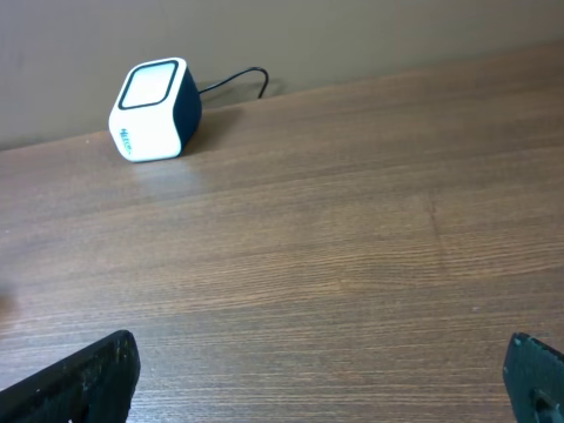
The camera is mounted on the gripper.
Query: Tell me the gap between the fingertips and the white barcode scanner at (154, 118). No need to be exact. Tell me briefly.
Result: approx 434mm
